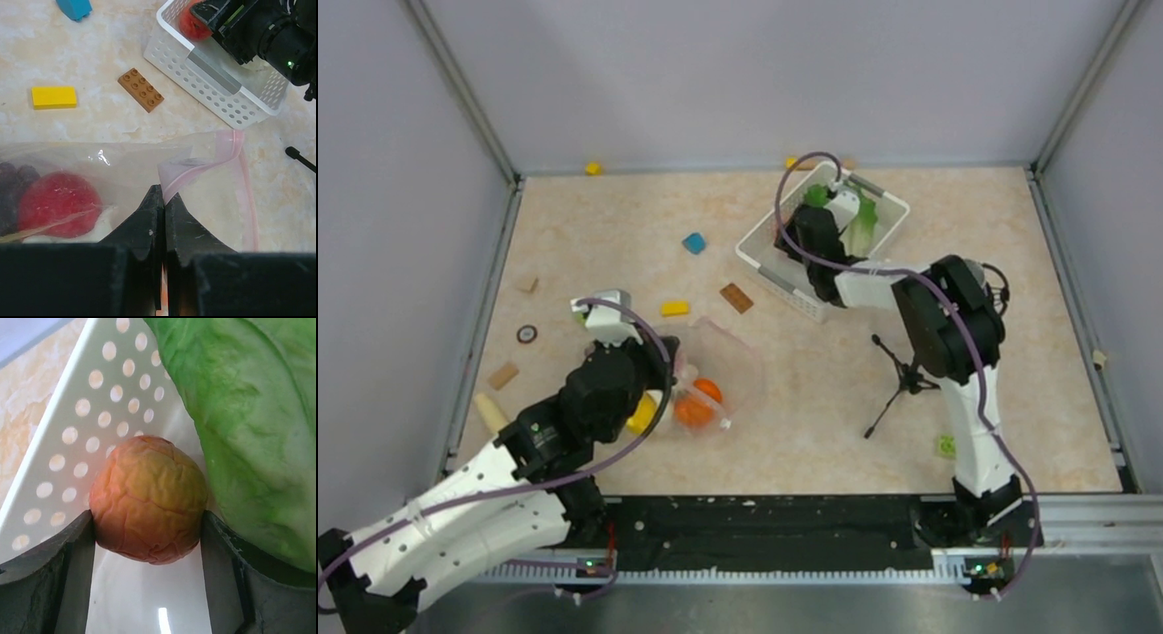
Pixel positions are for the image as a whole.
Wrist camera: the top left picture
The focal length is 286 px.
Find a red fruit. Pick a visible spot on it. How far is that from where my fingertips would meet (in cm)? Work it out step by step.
Where the fingertips would meet: pixel (163, 195), depth ~ 14.9 cm
Red fruit: pixel (59, 204), depth ~ 27.1 cm
Ahead = object depth - fingertip depth = 27.1 - 14.9 = 12.2 cm
Right of the fingertips ~ -10.0 cm
Down from the fingertips ~ 2.5 cm
Distance = sqrt(ahead**2 + right**2 + down**2) = sqrt(12.2**2 + (-10.0)**2 + 2.5**2) = 16.0 cm
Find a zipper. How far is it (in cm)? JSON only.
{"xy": [246, 191], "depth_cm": 41.9}
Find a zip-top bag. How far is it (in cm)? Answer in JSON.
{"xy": [77, 161], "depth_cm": 33.1}
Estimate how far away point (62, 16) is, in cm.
40.3
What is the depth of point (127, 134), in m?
0.380
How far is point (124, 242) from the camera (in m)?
0.079
